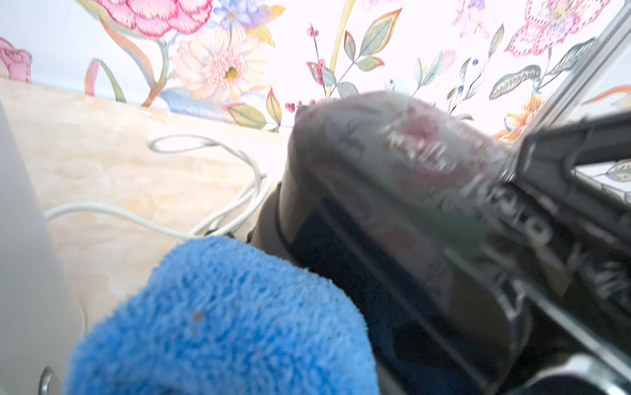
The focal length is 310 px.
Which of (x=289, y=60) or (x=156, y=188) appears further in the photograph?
(x=289, y=60)

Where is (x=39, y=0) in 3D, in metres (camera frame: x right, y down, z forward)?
(-0.332, -0.222, 0.406)

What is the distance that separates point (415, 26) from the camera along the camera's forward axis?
50.0 centimetres

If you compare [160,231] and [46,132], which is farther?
[46,132]

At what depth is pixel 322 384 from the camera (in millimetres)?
52

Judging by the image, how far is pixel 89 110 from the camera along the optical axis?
16.91 inches

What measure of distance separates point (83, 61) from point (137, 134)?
13.1 cm

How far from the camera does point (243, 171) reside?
43.9 cm

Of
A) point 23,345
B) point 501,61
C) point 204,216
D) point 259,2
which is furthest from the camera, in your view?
point 501,61

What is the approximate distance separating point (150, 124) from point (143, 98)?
7.8 centimetres

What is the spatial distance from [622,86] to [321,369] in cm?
78.5

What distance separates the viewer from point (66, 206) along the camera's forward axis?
1.048 ft

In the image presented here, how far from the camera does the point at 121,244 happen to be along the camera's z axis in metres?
0.309

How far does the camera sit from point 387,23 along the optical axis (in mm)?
489

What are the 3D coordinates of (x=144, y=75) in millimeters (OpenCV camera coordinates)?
(-248, -165, 477)

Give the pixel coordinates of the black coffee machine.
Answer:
(445,241)

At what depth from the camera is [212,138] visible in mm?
468

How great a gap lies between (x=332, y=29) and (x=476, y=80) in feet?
0.984
